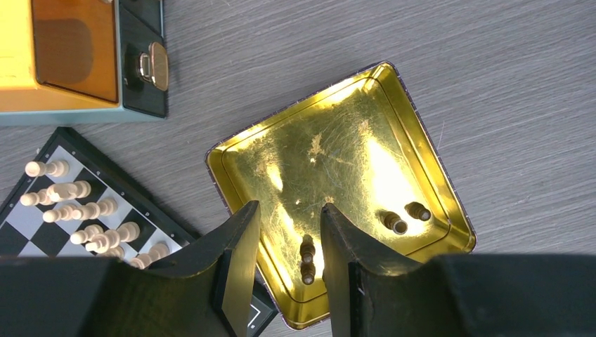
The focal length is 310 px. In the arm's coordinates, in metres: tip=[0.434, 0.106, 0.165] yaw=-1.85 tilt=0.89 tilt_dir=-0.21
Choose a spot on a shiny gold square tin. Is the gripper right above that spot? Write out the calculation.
Shiny gold square tin: pixel (340, 151)
Going straight down, the gripper lands at: (302, 193)
Error right in the picture ≈ 0.036 m
Error up in the picture ≈ 0.041 m
Picture right, in the arm's axes = (cos(yaw), sin(yaw)) = (cos(-1.85), sin(-1.85)) = (-0.276, -0.961)
Picture up, in the arm's axes = (-sin(yaw), cos(yaw)) = (0.961, -0.276)
Move = error right × picture right + error up × picture up = 0.036 × (-0.276, -0.961) + 0.041 × (0.961, -0.276) = (0.029, -0.046) m
Goal = tip + move = (0.434, 0.106) + (0.029, -0.046) = (0.463, 0.060) m
Length of the move = √(0.029² + (-0.046)²) = 0.054 m
Lined up (within 0.02 m)? 0.054 ≥ 0.02, so no
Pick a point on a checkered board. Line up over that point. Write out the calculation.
Checkered board: pixel (31, 238)
Going straight down, the gripper lands at: (302, 193)
Error right in the picture ≈ -0.270 m
Error up in the picture ≈ -0.045 m
Picture right, in the arm's axes = (cos(yaw), sin(yaw)) = (cos(-1.85), sin(-1.85)) = (-0.276, -0.961)
Picture up, in the arm's axes = (-sin(yaw), cos(yaw)) = (0.961, -0.276)
Move = error right × picture right + error up × picture up = -0.270 × (-0.276, -0.961) + (-0.045) × (0.961, -0.276) = (0.031, 0.272) m
Goal = tip + move = (0.434, 0.106) + (0.031, 0.272) = (0.465, 0.378) m
Length of the move = √(0.031² + 0.272²) = 0.274 m
Lined up to begin with (within 0.02 m)? 0.274 ≥ 0.02, so no
